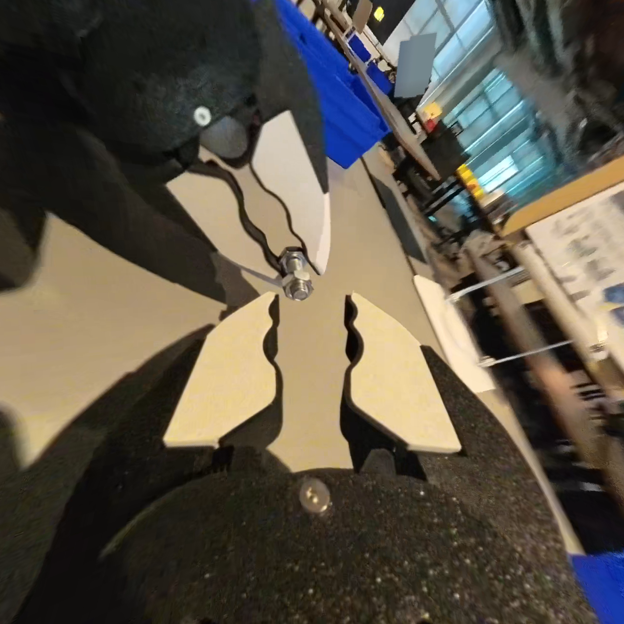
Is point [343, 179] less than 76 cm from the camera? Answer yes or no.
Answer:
Yes.
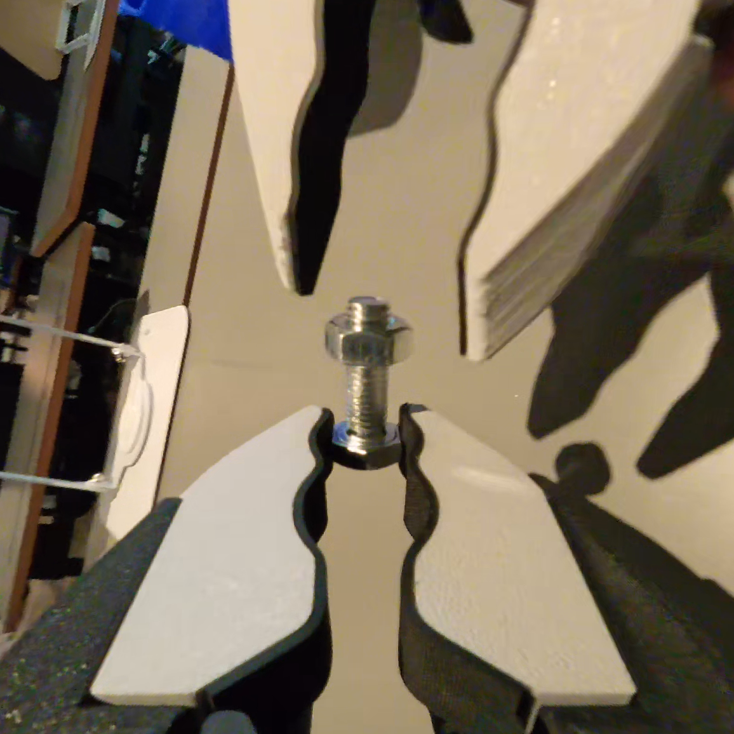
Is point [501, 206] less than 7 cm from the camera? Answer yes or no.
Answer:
No.
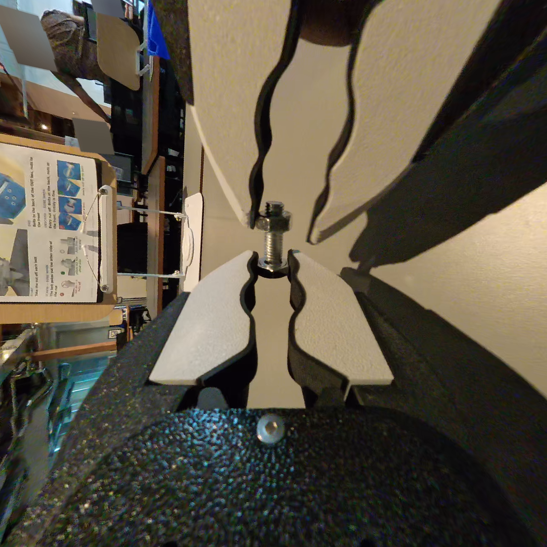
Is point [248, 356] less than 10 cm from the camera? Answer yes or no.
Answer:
Yes.
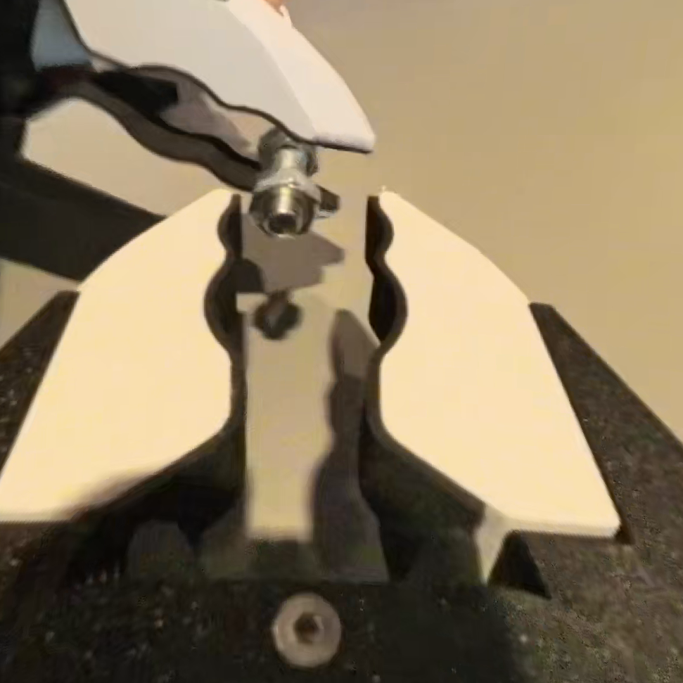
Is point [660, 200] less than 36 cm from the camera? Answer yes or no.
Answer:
Yes.
